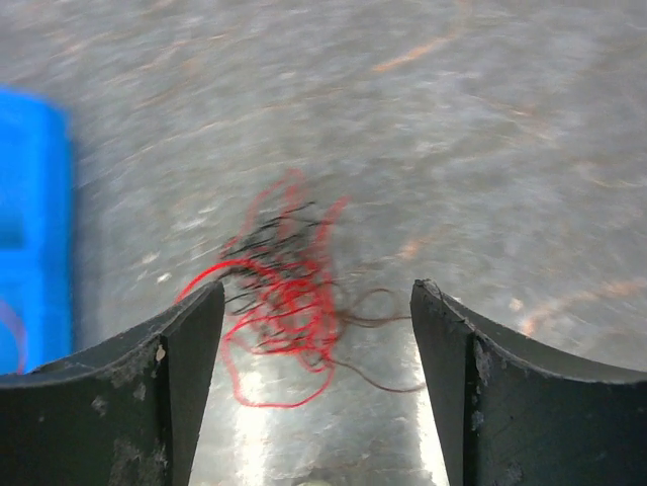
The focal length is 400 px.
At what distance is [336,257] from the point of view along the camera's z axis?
1.146ft

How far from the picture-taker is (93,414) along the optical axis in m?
0.065

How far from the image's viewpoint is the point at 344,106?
0.362 m

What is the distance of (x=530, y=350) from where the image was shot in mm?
83

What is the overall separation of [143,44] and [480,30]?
333 mm

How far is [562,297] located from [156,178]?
38.0 cm

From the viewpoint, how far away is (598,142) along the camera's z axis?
1.054 feet

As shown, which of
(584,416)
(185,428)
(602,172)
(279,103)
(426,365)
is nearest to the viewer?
(584,416)

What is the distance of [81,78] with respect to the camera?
0.417 m

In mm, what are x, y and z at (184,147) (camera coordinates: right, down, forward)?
(-135, -94, 387)

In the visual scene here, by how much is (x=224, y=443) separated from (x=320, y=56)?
0.366 meters

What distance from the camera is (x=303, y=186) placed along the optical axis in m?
0.361

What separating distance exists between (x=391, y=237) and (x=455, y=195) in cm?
6.4

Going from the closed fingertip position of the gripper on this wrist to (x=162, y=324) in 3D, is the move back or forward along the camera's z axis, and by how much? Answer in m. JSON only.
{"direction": "back", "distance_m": 0.047}

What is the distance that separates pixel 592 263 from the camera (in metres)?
0.313

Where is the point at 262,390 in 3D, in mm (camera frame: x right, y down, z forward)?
(-53, 130, 349)

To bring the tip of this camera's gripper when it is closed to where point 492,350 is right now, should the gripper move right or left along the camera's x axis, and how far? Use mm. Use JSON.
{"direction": "right", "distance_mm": 39}

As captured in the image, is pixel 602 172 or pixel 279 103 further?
pixel 279 103

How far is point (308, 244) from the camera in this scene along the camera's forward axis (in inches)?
13.97

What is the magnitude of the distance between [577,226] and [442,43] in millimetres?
197

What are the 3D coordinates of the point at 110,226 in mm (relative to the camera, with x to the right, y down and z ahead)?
(-211, -17, 392)

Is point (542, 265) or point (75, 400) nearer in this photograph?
point (75, 400)

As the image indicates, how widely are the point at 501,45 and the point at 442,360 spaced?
33.3cm

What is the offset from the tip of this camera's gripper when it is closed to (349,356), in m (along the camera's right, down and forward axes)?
(0.026, 0.079, 0.189)

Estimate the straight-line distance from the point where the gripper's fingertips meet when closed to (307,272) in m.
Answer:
0.203

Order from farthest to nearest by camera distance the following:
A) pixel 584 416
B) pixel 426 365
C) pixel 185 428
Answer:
1. pixel 426 365
2. pixel 185 428
3. pixel 584 416

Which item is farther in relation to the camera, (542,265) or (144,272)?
(144,272)
